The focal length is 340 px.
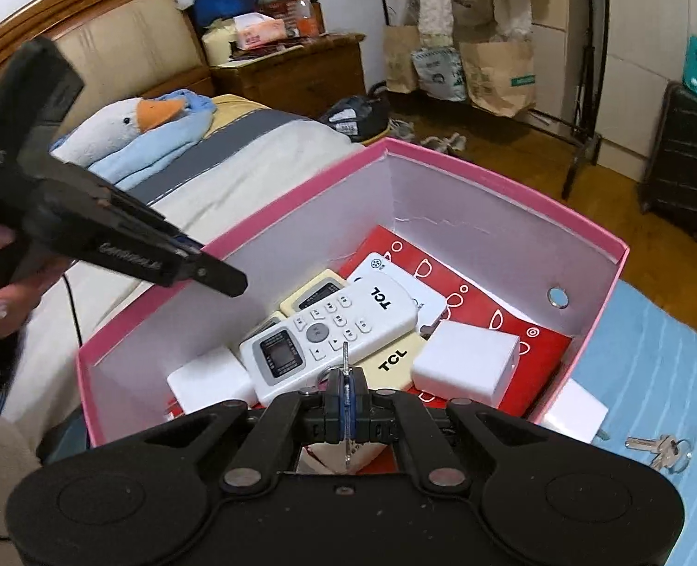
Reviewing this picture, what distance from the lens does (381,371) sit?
0.219 meters

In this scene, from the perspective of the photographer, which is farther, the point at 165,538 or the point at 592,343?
the point at 592,343

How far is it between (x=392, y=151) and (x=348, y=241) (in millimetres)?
85

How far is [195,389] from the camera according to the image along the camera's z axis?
0.702 ft

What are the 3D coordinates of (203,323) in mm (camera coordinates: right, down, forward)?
(-104, 28, 234)

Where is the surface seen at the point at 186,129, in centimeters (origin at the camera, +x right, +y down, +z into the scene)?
(-33.0, -32.1, 61.1)

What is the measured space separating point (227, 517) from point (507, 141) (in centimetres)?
158.3

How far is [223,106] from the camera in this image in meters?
0.731

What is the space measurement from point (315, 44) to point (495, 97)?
2.217ft

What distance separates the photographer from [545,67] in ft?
3.579

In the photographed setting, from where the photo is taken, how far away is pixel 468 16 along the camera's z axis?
1113mm

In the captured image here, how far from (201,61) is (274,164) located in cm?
69.2

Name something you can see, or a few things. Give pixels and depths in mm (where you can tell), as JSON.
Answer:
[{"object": "pink box", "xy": [501, 189], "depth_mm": 209}, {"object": "white remote", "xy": [330, 333], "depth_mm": 229}, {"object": "key", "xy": [346, 365]}]

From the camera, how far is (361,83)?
1.020 metres

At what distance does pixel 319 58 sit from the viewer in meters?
0.877

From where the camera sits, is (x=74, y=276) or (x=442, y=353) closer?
(x=442, y=353)

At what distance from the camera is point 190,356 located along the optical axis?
0.774 ft

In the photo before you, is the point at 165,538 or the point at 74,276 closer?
the point at 165,538
